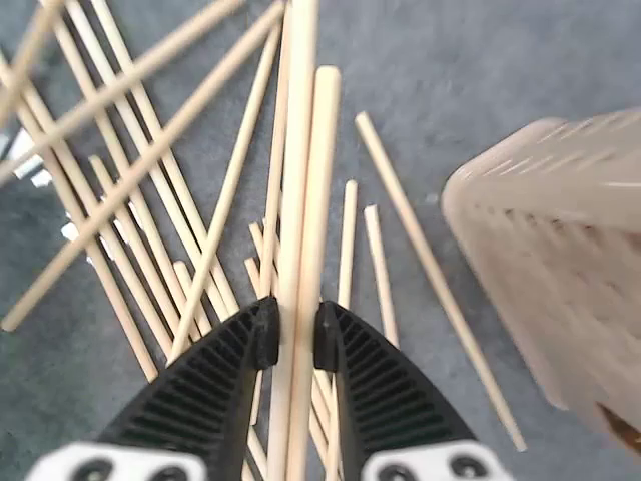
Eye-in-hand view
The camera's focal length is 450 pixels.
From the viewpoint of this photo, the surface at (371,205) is 22 cm away.
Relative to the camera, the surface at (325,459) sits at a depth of 24 cm.
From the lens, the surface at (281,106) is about 21 cm away.
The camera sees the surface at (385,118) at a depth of 22 cm.
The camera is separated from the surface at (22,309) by 22 cm.
